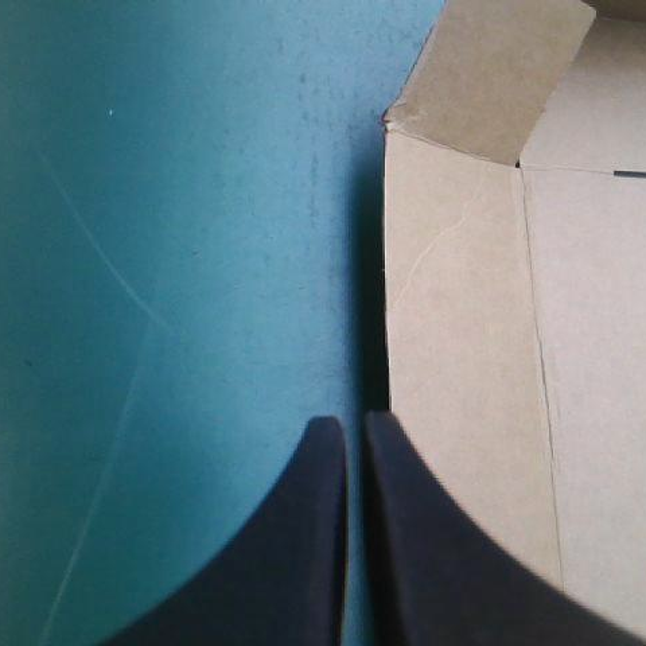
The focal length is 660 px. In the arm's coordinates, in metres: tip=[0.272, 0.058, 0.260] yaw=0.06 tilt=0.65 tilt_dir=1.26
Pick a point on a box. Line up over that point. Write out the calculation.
Box: at (623, 404)
Where the gripper would land: (240, 456)
Offset right in the image: about 0.202 m
Offset up in the image: about 0.022 m
Image right, in the arm's axes = (cos(yaw), sin(yaw)) = (cos(0.06), sin(0.06)) = (0.998, 0.060)
Image up, in the arm's axes = (-sin(yaw), cos(yaw)) = (-0.060, 0.998)
Move = offset right * image right + offset up * image up = 0.202 * (0.998, 0.060) + 0.022 * (-0.060, 0.998) = (0.200, 0.034) m
Target = tip + move = (0.272, 0.058) + (0.200, 0.034) = (0.472, 0.092) m
Distance to move = sqrt(0.200^2 + 0.034^2) = 0.203 m
Lined up before moving (within 0.02 m)? 0.203 >= 0.02, so no
